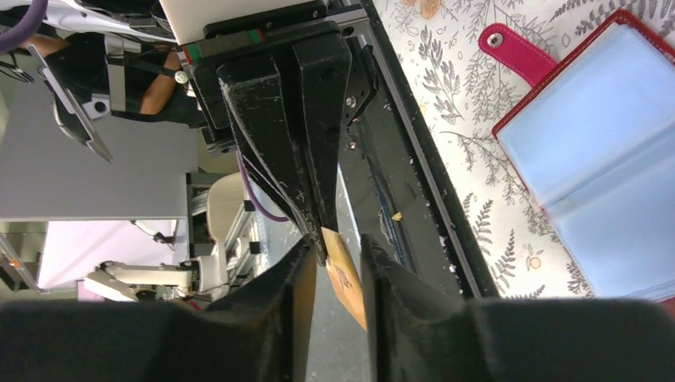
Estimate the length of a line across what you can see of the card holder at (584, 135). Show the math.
Physical size ≈ 14.2 cm
Edge pixels: (583, 41), (583, 273)
Apparent size = 273 − 41 = 232 px
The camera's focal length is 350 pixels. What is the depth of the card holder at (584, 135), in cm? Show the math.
Distance = focal length × physical size ÷ apparent size = 350 × 14.2 ÷ 232 = 21.4 cm
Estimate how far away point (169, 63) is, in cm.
125.0
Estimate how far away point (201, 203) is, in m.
2.198
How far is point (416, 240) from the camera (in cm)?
34.4
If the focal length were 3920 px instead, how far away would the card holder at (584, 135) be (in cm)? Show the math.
Distance = focal length × physical size ÷ apparent size = 3920 × 14.2 ÷ 232 = 239.9 cm
